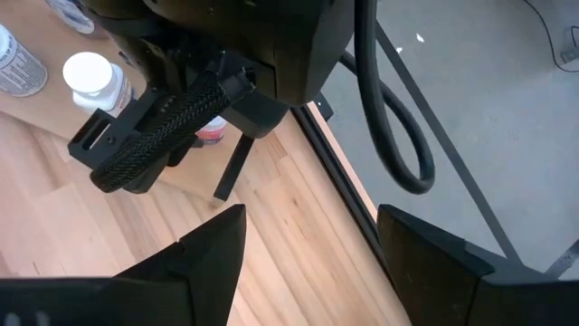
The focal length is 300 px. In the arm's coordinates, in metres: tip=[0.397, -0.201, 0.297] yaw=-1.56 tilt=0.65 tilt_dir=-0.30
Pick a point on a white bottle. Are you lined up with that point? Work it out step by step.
White bottle: at (95, 78)
Spot straight below the gripper: (245, 233)
Gap right in the image ≈ -0.151 m
Gap up in the image ≈ 0.133 m
Image right, in the arm's axes = (cos(yaw), sin(yaw)) = (cos(-1.56), sin(-1.56)) = (0.011, -1.000)
Image up, in the arm's axes = (-sin(yaw), cos(yaw)) = (1.000, 0.011)
Move = gap right * image right + gap up * image up = -0.151 * (0.011, -1.000) + 0.133 * (1.000, 0.011) = (0.131, 0.152) m
Target = tip + move = (0.397, -0.201) + (0.131, 0.152) = (0.528, -0.049) m
Length of the move = sqrt(0.131^2 + 0.152^2) = 0.201 m
Lined up (within 0.02 m)? 0.201 >= 0.02, so no
